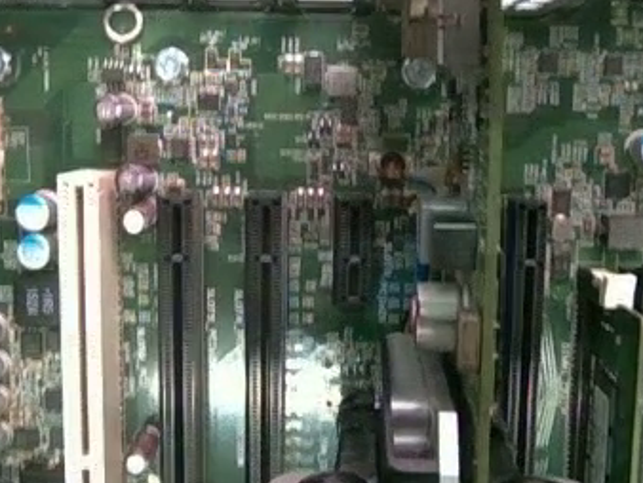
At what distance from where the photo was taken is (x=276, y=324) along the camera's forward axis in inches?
7.28

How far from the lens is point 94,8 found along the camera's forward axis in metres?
0.174

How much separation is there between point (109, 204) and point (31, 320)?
0.036 m

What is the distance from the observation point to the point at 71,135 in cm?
17.9

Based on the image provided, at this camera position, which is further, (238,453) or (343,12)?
(238,453)

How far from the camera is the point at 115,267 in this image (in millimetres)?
181

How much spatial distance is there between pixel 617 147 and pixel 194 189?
0.336 ft

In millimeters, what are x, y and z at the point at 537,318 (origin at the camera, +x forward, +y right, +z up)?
(177, 52, -18)

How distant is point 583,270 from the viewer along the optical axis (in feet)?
0.593

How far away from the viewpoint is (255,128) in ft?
0.584

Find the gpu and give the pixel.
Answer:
(468, 198)

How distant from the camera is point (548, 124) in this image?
17.6 cm

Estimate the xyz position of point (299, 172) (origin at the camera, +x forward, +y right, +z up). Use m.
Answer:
(0.180, -0.005, 0.017)

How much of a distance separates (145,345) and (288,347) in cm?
3.4

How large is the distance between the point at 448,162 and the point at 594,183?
0.037 meters

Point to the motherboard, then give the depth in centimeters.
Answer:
[276,105], 17.7 centimeters

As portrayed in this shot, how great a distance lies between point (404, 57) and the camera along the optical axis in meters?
0.171
